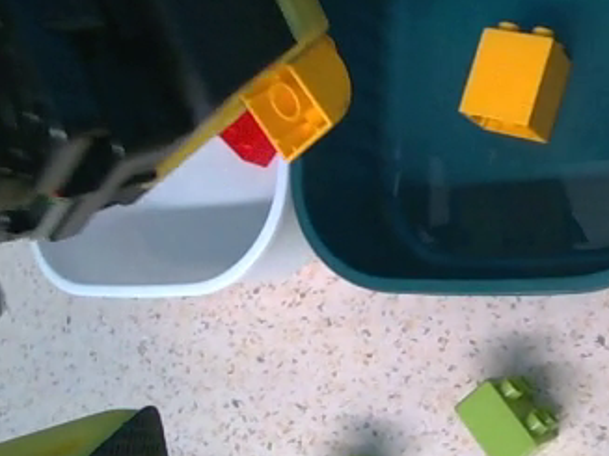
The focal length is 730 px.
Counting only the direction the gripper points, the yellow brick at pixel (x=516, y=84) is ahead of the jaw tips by 0.22 m.
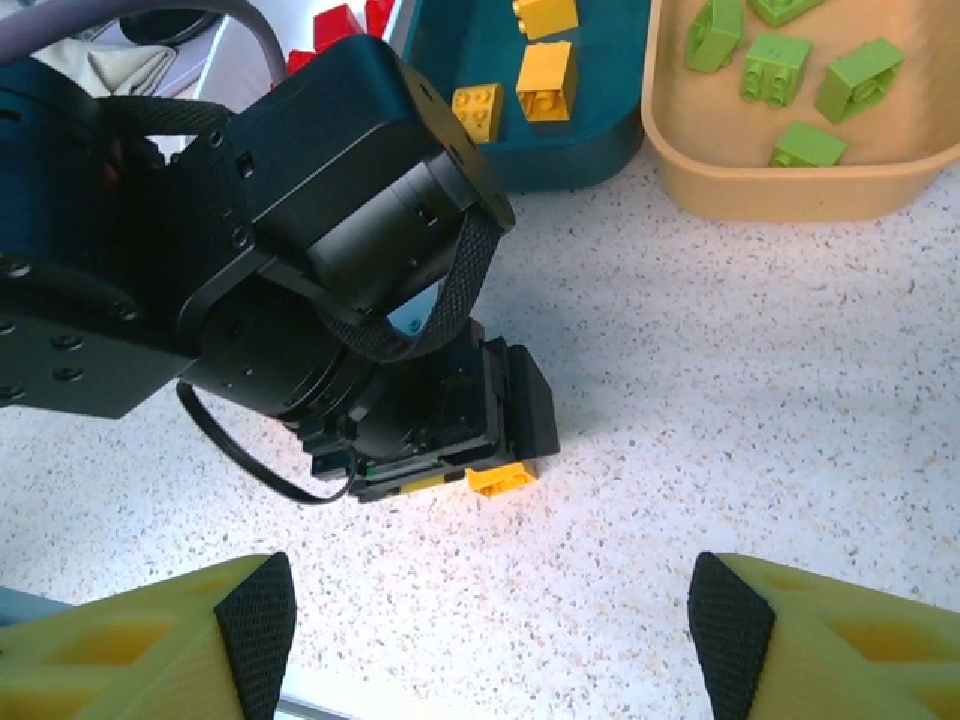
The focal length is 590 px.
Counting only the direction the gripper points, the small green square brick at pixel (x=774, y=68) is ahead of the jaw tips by 0.31 m.
